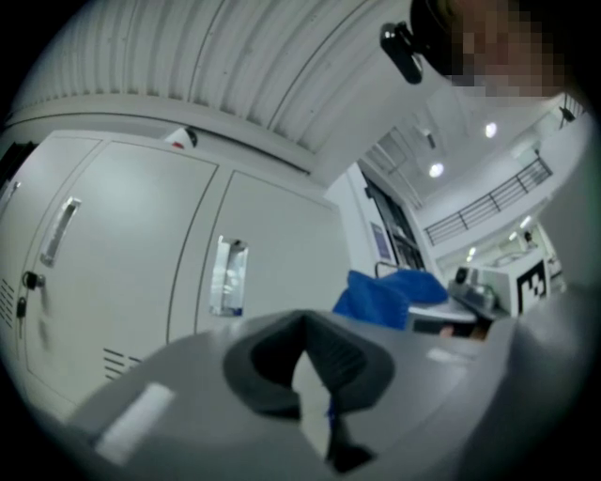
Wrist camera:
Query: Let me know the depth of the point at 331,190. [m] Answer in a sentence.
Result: From the lens, the point at 331,190 is about 1.42m away.
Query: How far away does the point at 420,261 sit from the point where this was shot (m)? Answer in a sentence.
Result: The point at 420,261 has a depth from the camera of 3.50m.
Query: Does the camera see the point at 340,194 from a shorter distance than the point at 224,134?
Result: no
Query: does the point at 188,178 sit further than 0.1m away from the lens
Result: yes
